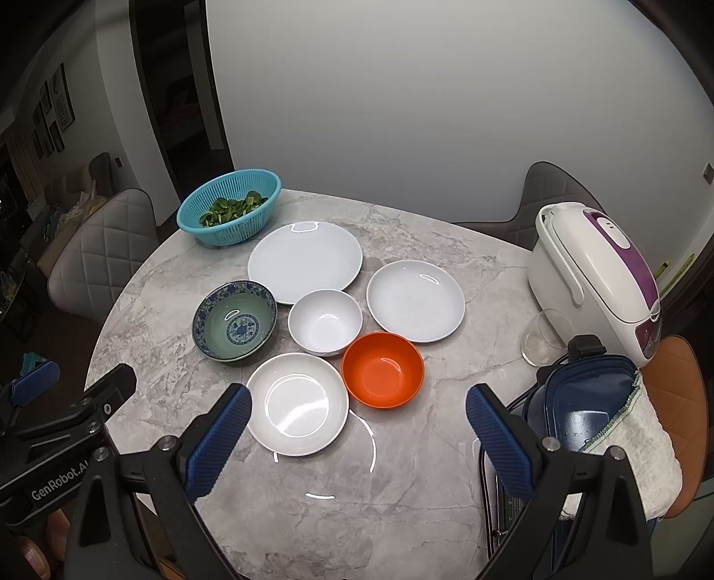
Question: need width of the orange bowl
Report lengths in centimetres. Number only.
Answer: 11.2

Question: Say which is more distant from the camera: the large white plate at (301, 258) or the white dish at (301, 401).
Answer: large white plate

Question: Checking: how far is the white dish at (301, 401) from the large white plate at (301, 258)? Report lengths in centimetres. Number only.
Answer: 28.2

Question: What distance separates the orange bowl from the camera? Report lengths in centimetres. Number only.
Answer: 39.6

